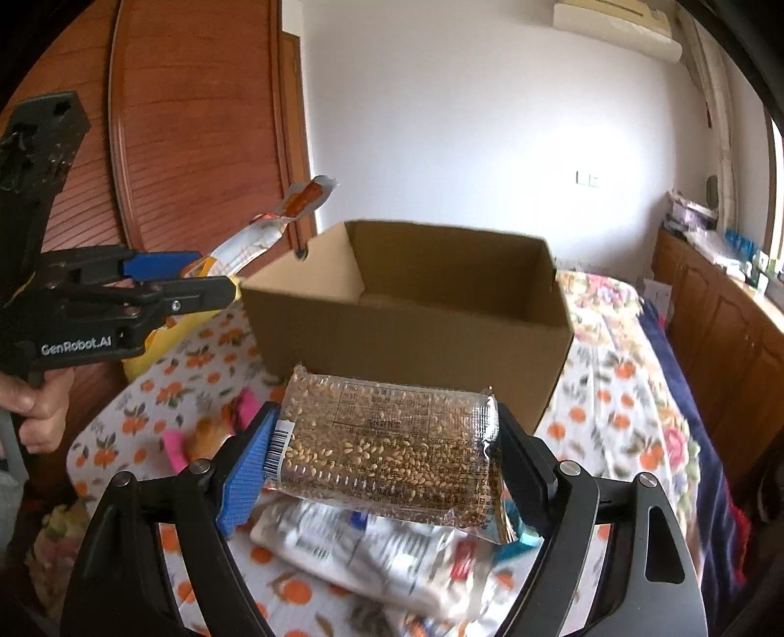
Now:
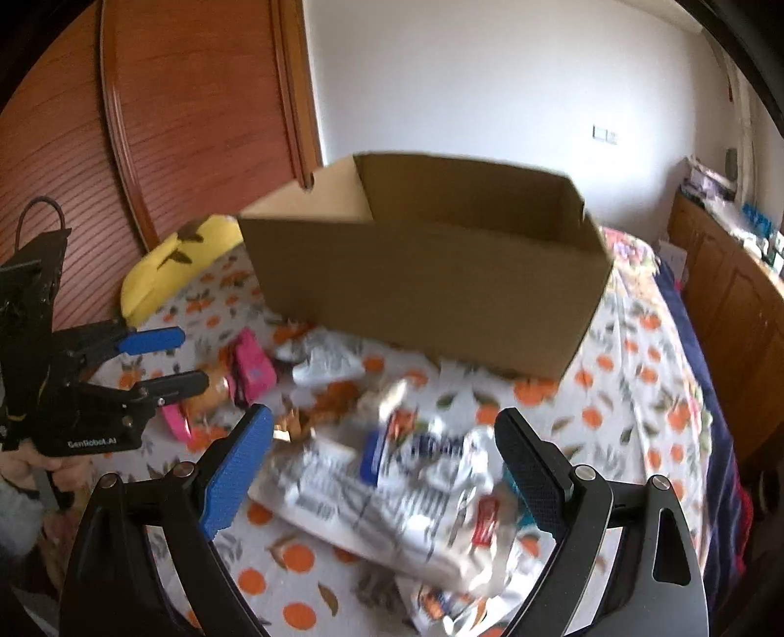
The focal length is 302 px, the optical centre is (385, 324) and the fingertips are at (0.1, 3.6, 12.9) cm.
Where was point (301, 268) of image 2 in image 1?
[298, 339]
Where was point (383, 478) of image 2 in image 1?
[371, 523]
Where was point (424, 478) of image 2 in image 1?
[407, 524]
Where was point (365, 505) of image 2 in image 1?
[356, 547]
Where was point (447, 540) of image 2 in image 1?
[428, 576]
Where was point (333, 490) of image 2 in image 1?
[328, 534]
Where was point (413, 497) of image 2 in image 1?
[398, 540]
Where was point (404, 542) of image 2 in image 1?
[390, 578]
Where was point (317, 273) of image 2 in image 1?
[313, 344]
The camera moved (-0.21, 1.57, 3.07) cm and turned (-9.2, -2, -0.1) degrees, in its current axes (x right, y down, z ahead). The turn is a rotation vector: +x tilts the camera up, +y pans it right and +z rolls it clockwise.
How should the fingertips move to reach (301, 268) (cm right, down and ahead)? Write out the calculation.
Same point in image 1: (298, 339)
Lens distortion: too large to triangulate
Depth by eye ≈ 25.0 cm
Right of the camera ≈ -7.2 cm
Down from the camera ≈ -4.8 cm
Offset = (right, down, depth) − fingertips = (-7.2, -4.8, 25.0) − (0.1, 3.6, 12.9) = (-7.3, -8.4, 12.1) cm
Between the fingers? no
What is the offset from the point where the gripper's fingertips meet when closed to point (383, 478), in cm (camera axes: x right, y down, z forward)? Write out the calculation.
Same point in image 1: (371, 523)
Lens distortion: too large to triangulate
Depth by eye ≈ 17.4 cm
Right of the camera ≈ -0.1 cm
Down from the camera ≈ 9.7 cm
Offset = (right, down, depth) − fingertips = (-0.1, 9.7, 17.4) − (0.1, 3.6, 12.9) = (-0.2, 6.1, 4.5) cm
Between the fingers? no
